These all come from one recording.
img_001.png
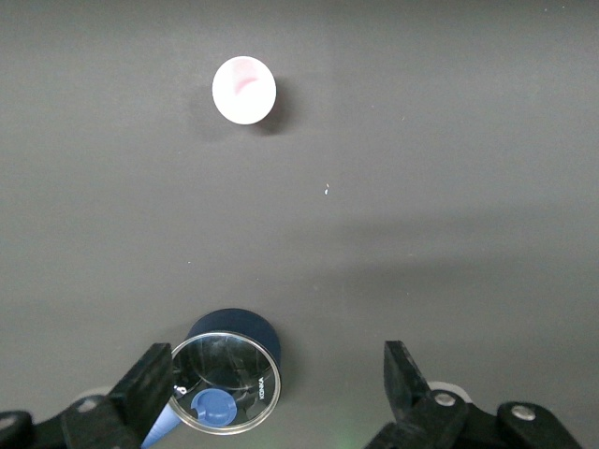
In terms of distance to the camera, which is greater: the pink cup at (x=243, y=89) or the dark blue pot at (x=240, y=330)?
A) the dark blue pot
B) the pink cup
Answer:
A
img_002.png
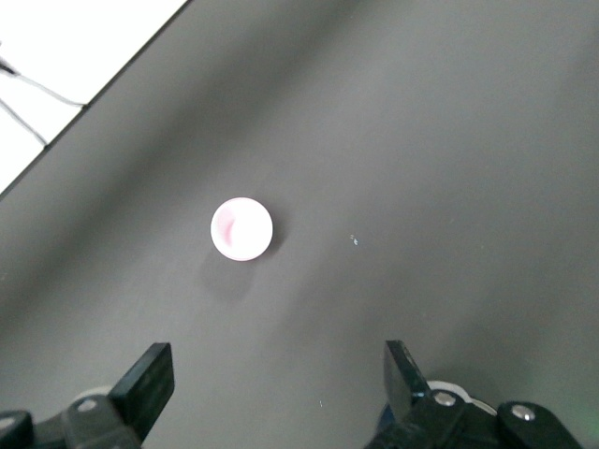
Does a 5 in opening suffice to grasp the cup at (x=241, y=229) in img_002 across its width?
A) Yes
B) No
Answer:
A
